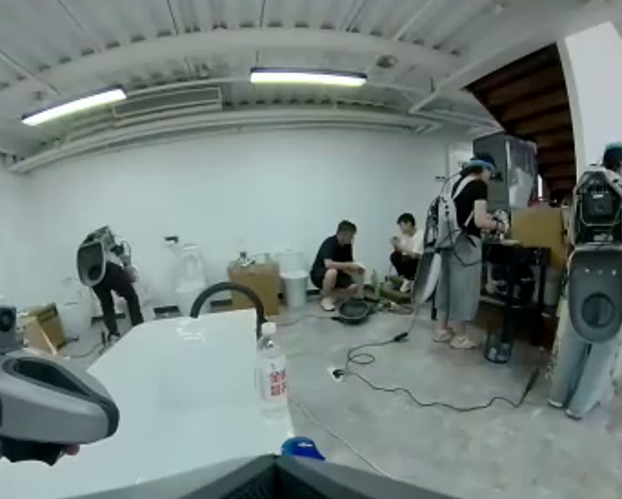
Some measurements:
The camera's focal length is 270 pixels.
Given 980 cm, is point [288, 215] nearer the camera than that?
Yep.

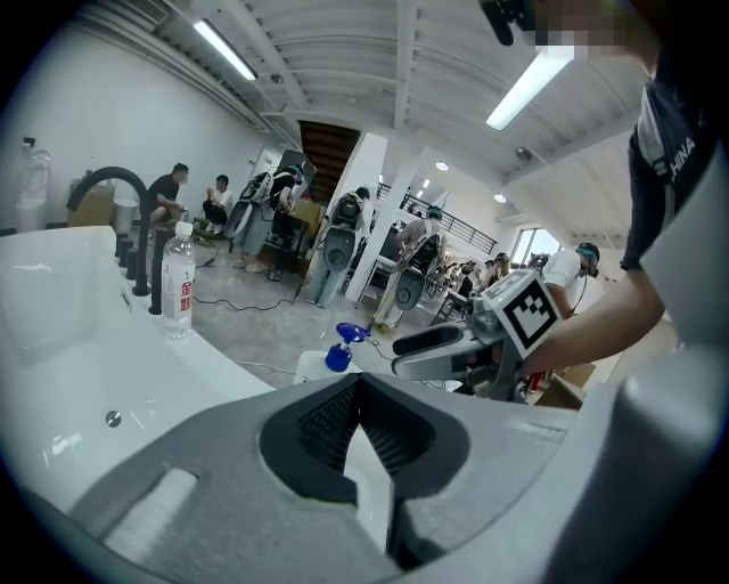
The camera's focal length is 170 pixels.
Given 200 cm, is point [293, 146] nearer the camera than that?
Nope.

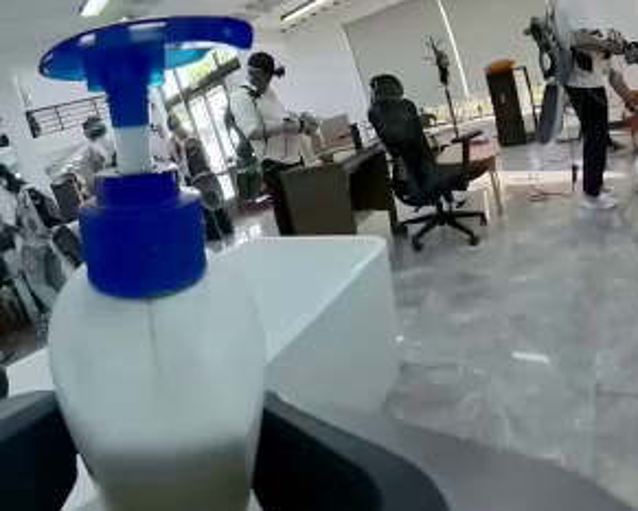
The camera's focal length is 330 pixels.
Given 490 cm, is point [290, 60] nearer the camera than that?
Nope.

